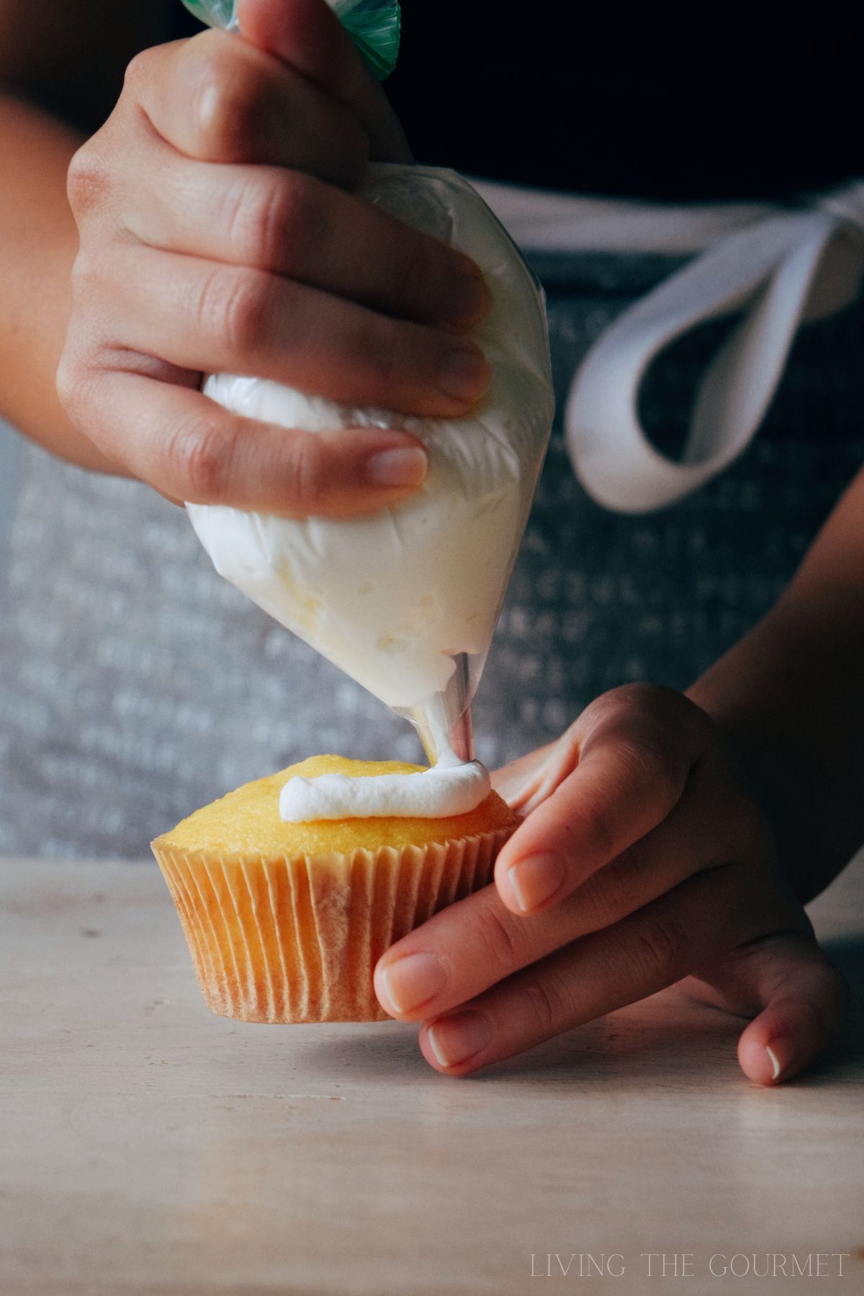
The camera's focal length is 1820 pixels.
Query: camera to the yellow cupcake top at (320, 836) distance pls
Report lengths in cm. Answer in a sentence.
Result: Looking through the camera, the yellow cupcake top at (320, 836) is about 34.5 centimeters away.
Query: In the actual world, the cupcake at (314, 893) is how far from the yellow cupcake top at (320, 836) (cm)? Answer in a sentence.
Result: The cupcake at (314, 893) and the yellow cupcake top at (320, 836) are 1.1 centimeters apart.
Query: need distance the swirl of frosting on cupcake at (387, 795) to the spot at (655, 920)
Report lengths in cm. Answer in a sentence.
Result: distance from the swirl of frosting on cupcake at (387, 795) to the spot at (655, 920) is roughly 6.2 centimeters
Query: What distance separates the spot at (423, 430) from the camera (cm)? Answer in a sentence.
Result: As far as I can tell, the spot at (423, 430) is 32.2 centimeters from the camera.
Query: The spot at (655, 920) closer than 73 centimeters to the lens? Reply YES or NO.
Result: YES
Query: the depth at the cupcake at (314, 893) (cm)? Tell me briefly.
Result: The depth at the cupcake at (314, 893) is 34.5 centimeters.
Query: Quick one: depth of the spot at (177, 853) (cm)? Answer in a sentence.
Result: Relative to the camera, the spot at (177, 853) sits at a depth of 35.2 centimeters.
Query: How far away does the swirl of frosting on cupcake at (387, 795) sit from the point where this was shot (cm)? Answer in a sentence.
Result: The camera is separated from the swirl of frosting on cupcake at (387, 795) by 34.6 centimeters.
